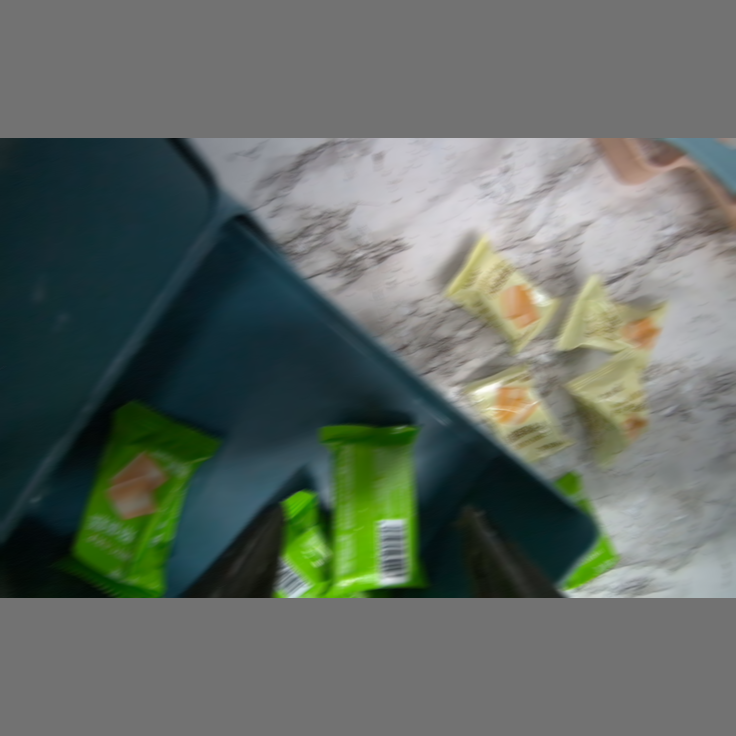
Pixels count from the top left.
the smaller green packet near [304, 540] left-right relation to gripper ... left
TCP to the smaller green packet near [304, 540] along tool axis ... 0.028 m
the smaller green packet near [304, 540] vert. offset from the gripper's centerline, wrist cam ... down by 0.057 m
